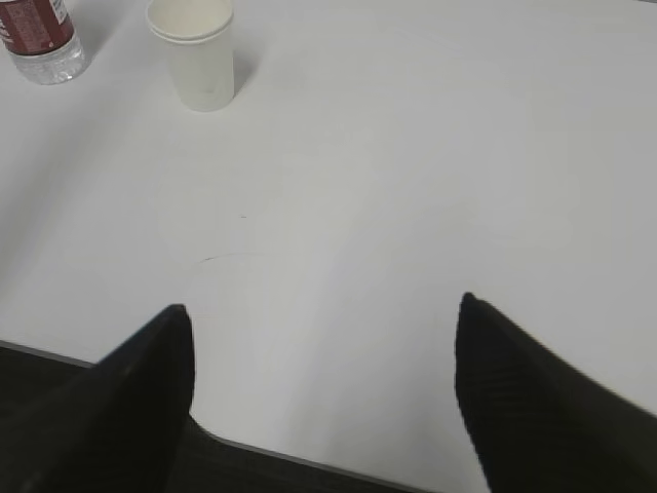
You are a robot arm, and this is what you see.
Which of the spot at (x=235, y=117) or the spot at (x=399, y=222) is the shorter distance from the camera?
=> The spot at (x=399, y=222)
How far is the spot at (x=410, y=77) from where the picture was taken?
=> 52 centimeters
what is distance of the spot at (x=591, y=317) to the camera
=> 37 centimeters
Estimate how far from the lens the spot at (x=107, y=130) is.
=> 46 centimeters
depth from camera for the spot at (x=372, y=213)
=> 42 centimeters
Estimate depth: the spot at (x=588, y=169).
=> 46 centimeters
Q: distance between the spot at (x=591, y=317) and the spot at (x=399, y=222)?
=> 16 centimeters
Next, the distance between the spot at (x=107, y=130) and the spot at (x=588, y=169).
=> 44 centimeters
